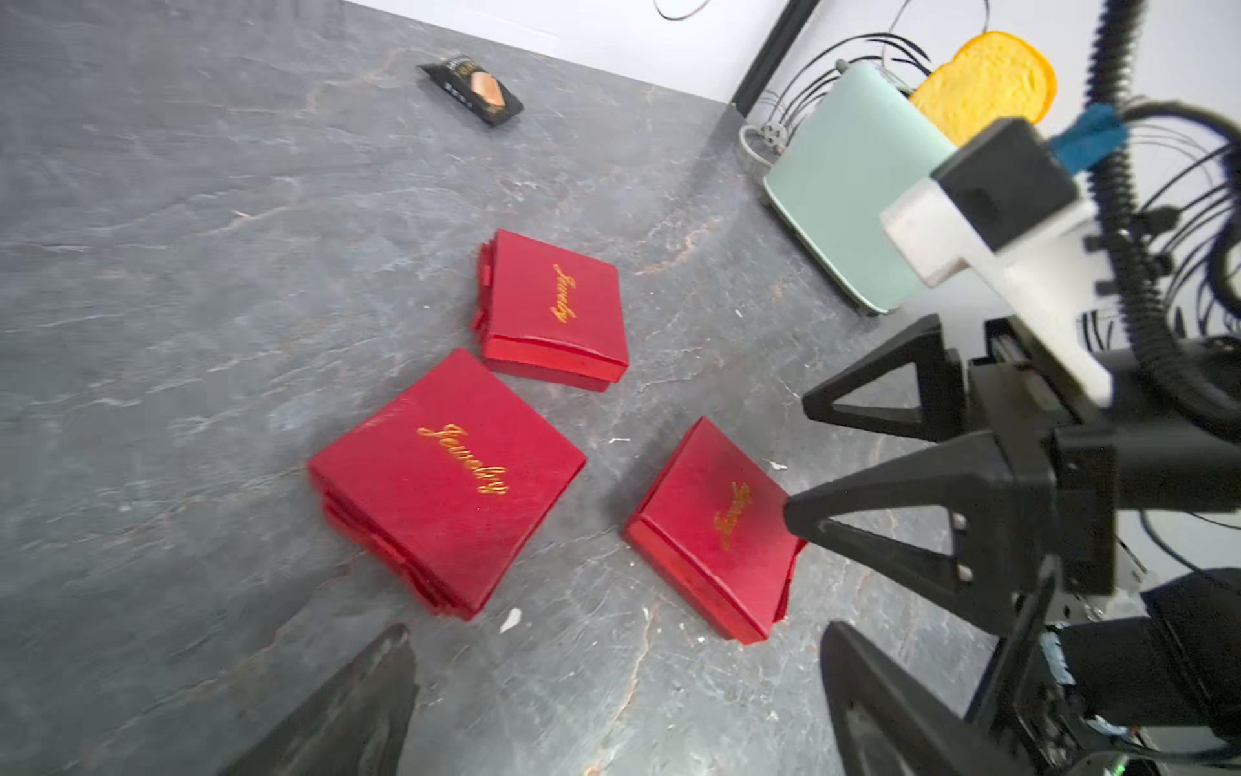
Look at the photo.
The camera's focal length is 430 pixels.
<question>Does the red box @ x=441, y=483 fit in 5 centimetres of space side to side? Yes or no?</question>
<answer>no</answer>
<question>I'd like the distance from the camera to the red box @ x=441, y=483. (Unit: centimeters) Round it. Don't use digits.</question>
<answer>eighteen centimetres</answer>
